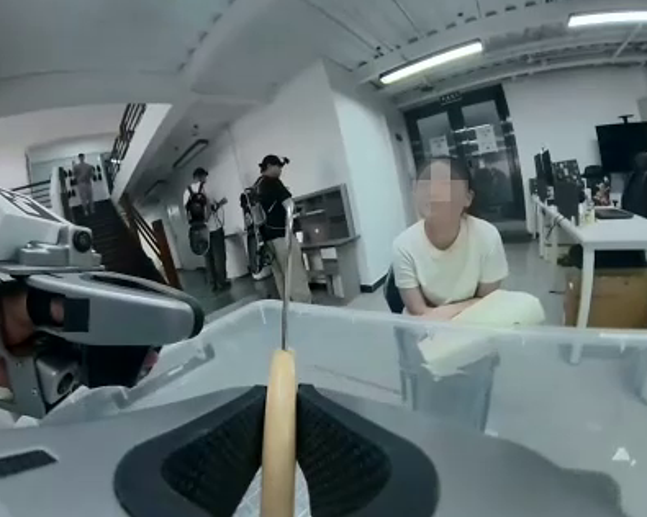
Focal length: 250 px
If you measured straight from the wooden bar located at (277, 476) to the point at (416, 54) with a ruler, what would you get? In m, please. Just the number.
3.362
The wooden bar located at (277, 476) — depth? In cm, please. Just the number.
7.3
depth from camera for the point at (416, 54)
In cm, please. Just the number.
222.5
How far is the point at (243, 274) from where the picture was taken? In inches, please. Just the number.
142.9
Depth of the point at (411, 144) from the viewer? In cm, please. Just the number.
392.1
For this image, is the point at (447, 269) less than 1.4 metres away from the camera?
yes
